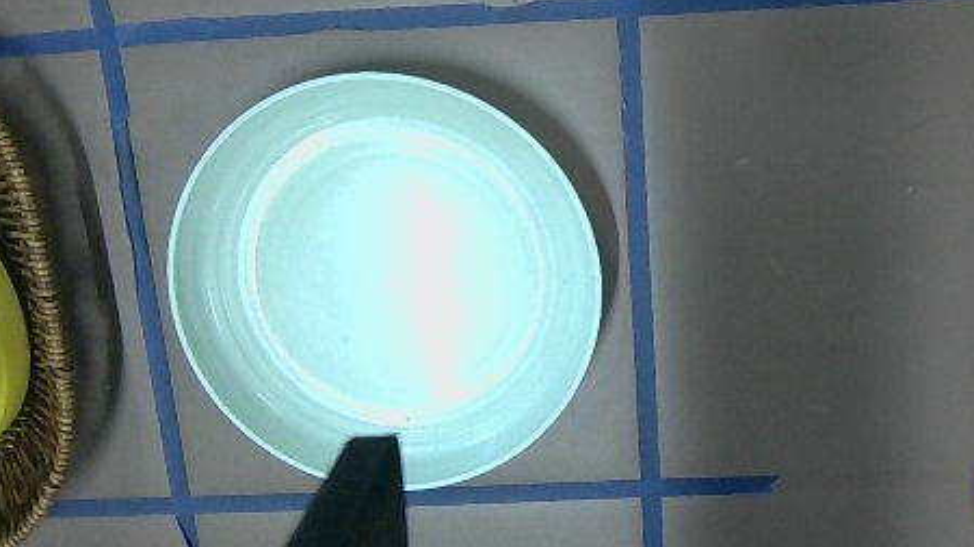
> In the approach direction, what's the distance between the fingertips and the plate @ column 386, row 262 (cm)?
30.8 centimetres
> For alignment with the plate @ column 386, row 262, what lateral step should the arm take (cm)?
left: 13.3 centimetres
